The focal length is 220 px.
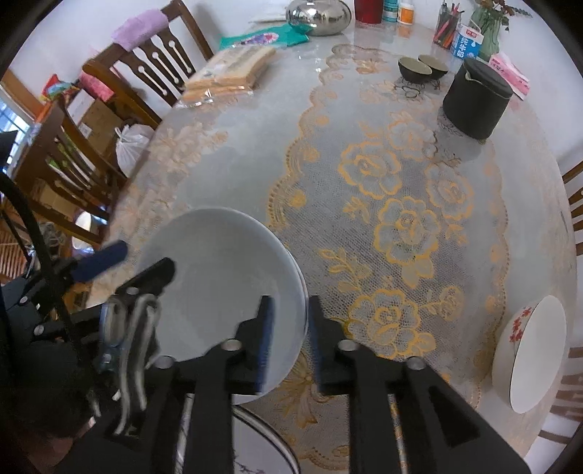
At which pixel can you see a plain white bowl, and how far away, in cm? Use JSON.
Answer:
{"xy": [222, 280], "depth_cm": 14.3}

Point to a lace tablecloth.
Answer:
(400, 218)

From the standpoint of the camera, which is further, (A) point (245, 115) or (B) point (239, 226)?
(A) point (245, 115)

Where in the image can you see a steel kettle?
(319,14)

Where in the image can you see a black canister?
(476, 98)

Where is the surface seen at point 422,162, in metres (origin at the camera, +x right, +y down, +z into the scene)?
(0.157, -0.099, 0.225)

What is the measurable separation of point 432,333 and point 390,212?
0.131 meters

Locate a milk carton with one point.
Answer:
(466, 43)

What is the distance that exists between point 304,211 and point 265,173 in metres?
0.066

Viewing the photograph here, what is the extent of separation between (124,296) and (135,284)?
0.051 feet

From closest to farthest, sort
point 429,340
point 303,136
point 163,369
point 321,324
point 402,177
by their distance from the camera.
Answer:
point 163,369, point 321,324, point 429,340, point 402,177, point 303,136

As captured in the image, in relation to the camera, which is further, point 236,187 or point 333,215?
point 236,187

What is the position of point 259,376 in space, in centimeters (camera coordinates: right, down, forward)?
(-1.1, 4.5, 6.7)

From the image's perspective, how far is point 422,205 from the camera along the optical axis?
0.211 meters

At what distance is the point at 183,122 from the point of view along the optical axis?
30.0cm

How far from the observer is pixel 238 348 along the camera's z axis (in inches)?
2.94

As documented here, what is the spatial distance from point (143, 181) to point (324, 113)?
0.923 feet

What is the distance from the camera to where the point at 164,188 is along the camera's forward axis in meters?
0.264

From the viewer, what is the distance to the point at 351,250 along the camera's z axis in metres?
0.209

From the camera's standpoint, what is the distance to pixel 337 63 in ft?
0.976

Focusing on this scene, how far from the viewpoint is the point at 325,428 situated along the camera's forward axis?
16.4 cm

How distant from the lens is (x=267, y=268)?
0.131 metres
